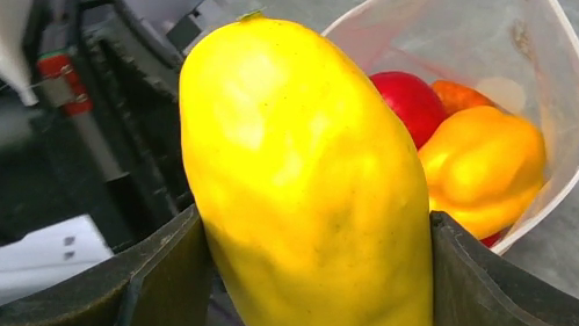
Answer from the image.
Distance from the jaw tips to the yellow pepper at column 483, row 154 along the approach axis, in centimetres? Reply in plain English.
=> Along the gripper's pointing direction, the yellow pepper at column 483, row 154 lies ahead of the fingertips by 10.2 cm.
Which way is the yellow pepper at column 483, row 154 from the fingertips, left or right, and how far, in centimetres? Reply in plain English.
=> To line the gripper up with the yellow pepper at column 483, row 154, it needs to move 8.4 cm right.
